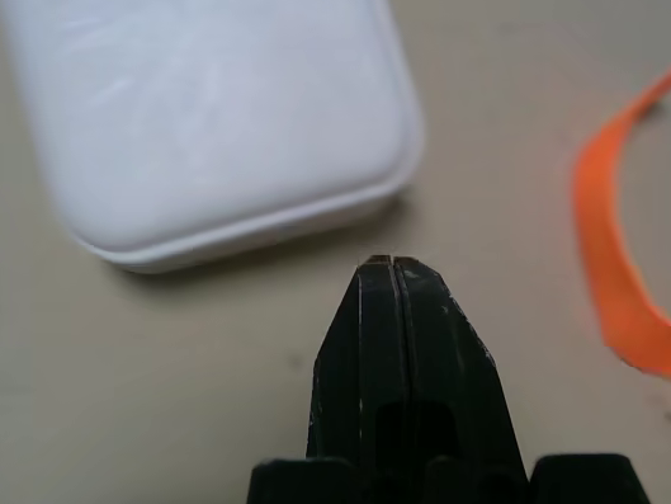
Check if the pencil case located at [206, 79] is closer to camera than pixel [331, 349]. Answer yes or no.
no

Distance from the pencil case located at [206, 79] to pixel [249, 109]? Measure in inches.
It comes to 0.6 in.

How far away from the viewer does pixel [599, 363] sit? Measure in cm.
Looks like 15.6 cm.

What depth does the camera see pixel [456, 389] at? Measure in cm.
7.9 cm from the camera.

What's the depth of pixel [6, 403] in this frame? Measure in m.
0.111 m.

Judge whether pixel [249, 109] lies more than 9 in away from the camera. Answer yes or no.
no

